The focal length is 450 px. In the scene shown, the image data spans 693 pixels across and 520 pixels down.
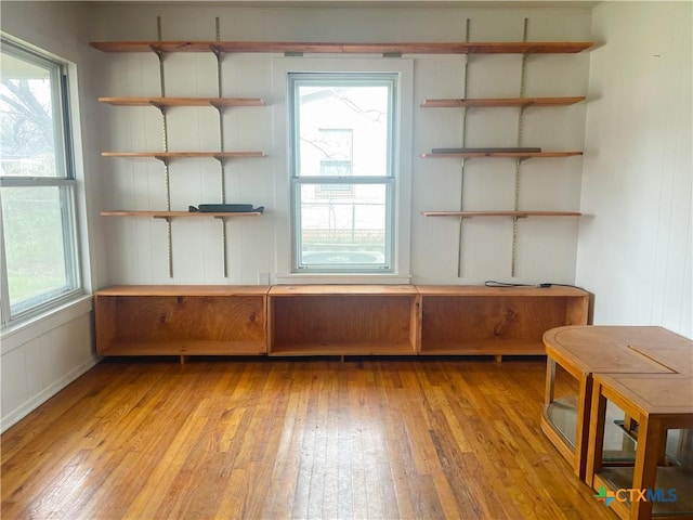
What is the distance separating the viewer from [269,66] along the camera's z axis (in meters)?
3.50

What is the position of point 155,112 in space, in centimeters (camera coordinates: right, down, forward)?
(-151, -117, 354)

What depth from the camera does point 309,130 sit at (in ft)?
12.0

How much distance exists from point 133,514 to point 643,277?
3.11 metres

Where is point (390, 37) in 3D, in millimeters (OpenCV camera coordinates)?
(340, -1727, 3479)

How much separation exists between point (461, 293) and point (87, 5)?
356cm

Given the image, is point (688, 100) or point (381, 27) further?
point (381, 27)

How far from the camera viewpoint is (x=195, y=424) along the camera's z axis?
2.61 m

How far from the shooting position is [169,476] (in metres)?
2.11

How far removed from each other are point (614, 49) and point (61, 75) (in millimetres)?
3955

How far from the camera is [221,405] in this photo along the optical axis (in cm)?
284

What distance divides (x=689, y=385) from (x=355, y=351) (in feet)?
7.01

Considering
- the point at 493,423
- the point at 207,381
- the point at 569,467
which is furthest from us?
the point at 207,381

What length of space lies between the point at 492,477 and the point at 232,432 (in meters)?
1.39

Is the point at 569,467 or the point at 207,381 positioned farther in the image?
the point at 207,381

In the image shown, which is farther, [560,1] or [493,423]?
[560,1]

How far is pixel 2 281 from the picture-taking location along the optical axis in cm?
258

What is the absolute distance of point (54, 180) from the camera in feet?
10.2

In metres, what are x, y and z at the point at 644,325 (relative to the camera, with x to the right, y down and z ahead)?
(1.90, 0.42, 2.85)

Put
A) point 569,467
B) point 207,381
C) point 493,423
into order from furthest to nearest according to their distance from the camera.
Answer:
point 207,381
point 493,423
point 569,467

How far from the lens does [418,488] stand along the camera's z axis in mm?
2027

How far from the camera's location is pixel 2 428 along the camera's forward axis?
2.49m

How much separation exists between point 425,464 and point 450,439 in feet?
0.96
